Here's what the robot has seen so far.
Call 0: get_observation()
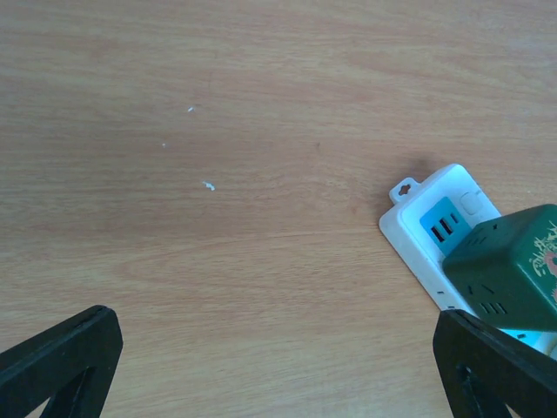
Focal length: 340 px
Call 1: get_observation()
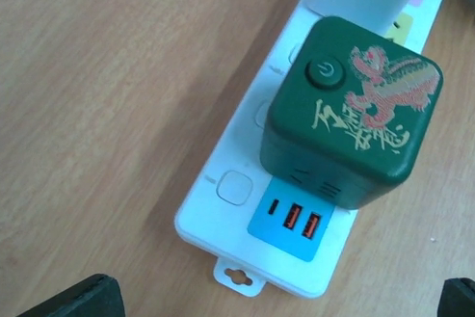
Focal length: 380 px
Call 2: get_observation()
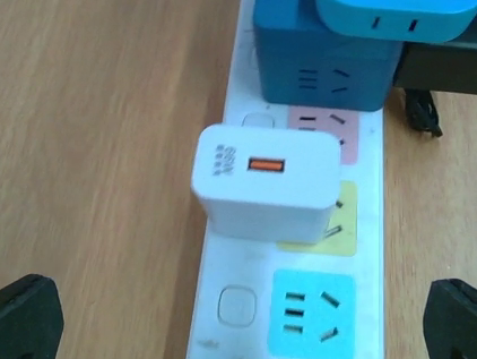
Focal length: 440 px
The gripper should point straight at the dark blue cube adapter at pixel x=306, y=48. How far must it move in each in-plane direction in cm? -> 2.4 right, then 3.0 up
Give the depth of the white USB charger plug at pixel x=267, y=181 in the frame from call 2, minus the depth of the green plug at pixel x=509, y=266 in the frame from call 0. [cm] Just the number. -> -3.1
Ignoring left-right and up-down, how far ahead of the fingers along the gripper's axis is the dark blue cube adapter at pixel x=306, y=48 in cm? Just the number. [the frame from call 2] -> 10.4
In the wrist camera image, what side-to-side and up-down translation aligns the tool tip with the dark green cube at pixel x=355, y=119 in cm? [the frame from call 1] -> 2.6 right, then 2.8 up
